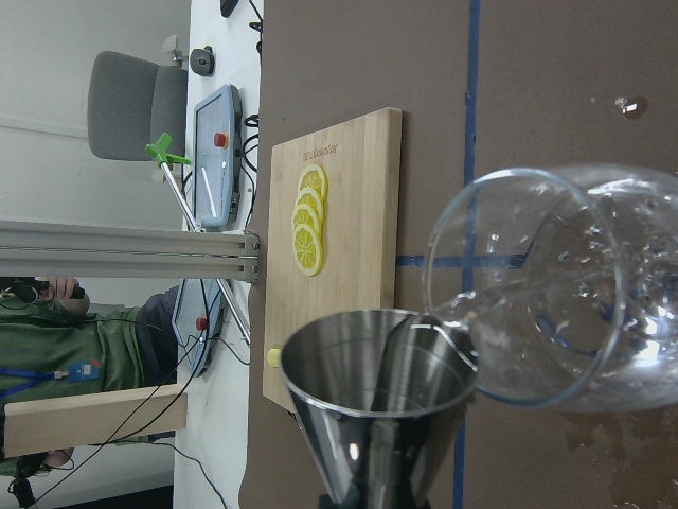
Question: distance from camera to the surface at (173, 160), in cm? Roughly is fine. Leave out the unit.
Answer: 126

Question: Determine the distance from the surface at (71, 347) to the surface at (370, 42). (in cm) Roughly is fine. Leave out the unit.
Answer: 134

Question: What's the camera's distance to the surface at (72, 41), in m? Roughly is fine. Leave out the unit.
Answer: 2.27

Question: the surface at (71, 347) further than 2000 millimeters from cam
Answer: No.

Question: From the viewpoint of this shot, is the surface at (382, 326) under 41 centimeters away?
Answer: Yes.

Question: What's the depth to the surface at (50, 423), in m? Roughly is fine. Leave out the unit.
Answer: 1.10

